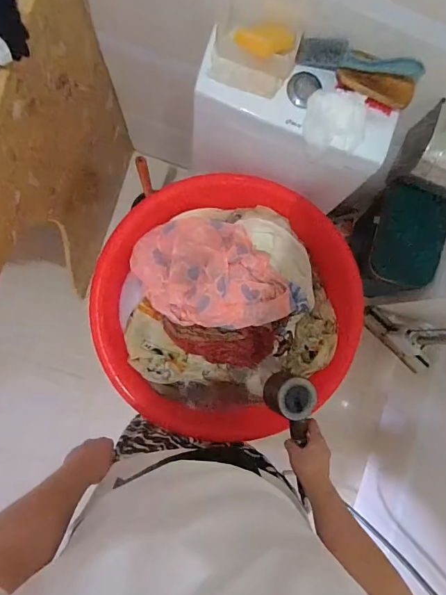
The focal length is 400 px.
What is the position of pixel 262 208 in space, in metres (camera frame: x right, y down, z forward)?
(0.085, -0.184, 0.843)

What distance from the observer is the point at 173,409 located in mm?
856

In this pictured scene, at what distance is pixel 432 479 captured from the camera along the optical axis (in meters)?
1.073

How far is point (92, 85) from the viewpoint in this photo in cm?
92.4

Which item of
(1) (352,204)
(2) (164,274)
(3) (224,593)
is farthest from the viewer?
(1) (352,204)

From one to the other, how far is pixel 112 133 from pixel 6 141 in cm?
51.5

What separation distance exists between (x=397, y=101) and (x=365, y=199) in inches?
17.43

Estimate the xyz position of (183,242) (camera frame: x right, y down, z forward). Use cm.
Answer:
(-7.9, -11.1, 83.3)

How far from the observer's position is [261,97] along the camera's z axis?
0.695 metres

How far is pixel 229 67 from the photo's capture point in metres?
0.677

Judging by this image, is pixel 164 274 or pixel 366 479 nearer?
pixel 164 274

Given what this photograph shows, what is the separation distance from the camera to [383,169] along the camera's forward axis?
1023 mm

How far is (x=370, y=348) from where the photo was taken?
1.448 meters

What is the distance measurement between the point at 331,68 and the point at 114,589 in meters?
0.737

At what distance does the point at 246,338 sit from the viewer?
2.605 feet

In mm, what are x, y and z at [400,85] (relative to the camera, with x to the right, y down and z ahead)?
(291, -346, 658)

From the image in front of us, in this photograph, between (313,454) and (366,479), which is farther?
(366,479)

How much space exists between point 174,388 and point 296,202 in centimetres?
46.9

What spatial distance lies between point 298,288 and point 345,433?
944mm

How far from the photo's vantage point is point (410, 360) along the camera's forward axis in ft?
4.110

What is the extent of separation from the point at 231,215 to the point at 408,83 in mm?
392

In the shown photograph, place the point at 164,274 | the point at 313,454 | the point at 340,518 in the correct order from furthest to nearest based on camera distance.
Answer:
the point at 164,274
the point at 313,454
the point at 340,518

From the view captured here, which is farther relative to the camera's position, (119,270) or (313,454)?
(119,270)
